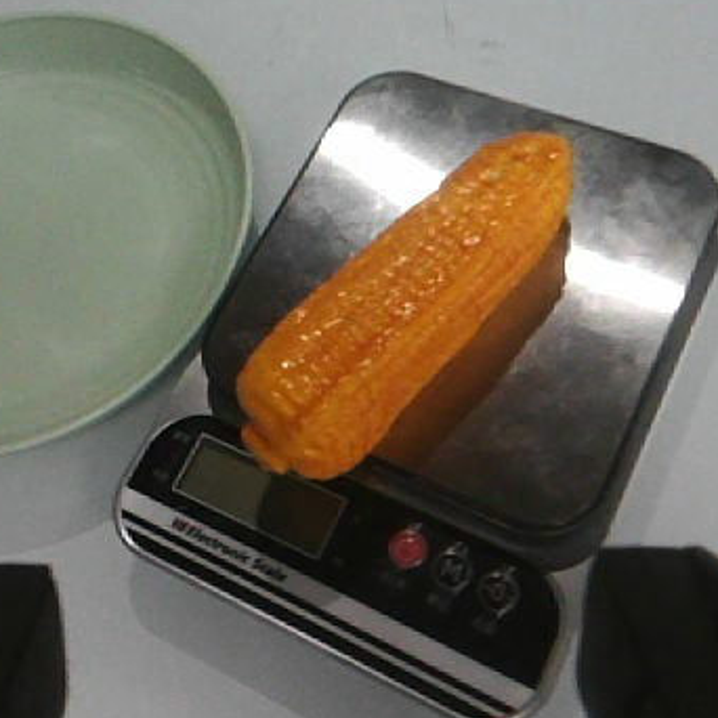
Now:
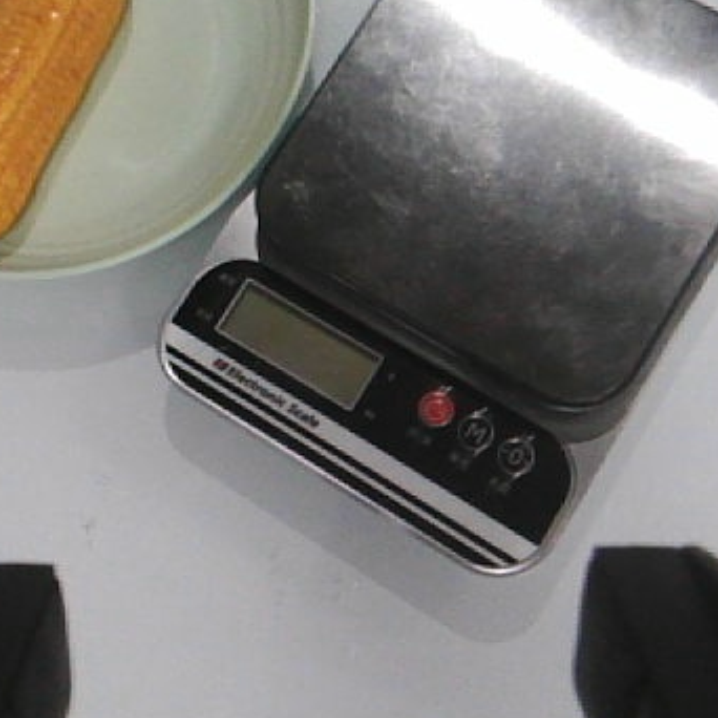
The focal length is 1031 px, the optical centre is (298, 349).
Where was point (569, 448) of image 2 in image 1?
[553, 577]
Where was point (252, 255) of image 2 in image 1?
[205, 409]
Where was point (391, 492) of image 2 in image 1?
[368, 643]
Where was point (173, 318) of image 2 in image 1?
[128, 481]
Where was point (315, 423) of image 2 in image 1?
[282, 576]
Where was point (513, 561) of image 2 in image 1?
[510, 711]
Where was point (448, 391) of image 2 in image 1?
[418, 528]
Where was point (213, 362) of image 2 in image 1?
[171, 523]
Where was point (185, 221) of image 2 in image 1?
[136, 385]
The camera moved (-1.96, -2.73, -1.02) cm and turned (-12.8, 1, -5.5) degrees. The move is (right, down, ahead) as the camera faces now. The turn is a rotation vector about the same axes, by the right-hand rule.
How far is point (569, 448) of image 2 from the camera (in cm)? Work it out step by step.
Same point in image 1: (553, 577)
Lens distortion: small
With the camera's turn undone = (553, 577) rotated by (12.8, -1, 5.5) degrees = (516, 365)
Parallax in y = 365 - 448 = -83 px
Pixels from centre = 365 - 349 = 16 px
Depth = (focal length * move down - pixels from centre * move ahead) / parallax = (1031 * (-2.73) - 16 * (-1.02)) / (-83) = (-2814.63 - (-16.32)) / (-83) = -2798.31 / (-83) = 33.7 cm
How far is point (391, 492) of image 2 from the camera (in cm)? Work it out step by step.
Same point in image 1: (368, 643)
Lens distortion: small
With the camera's turn undone = (368, 643) rotated by (12.8, -1, 5.5) degrees = (331, 410)
Parallax in y = 410 - 492 = -82 px
Pixels from centre = 410 - 349 = 61 px
Depth = (focal length * move down - pixels from centre * move ahead) / parallax = (1031 * (-2.73) - 61 * (-1.02)) / (-82) = (-2814.63 - (-62.22)) / (-82) = -2752.41 / (-82) = 33.6 cm
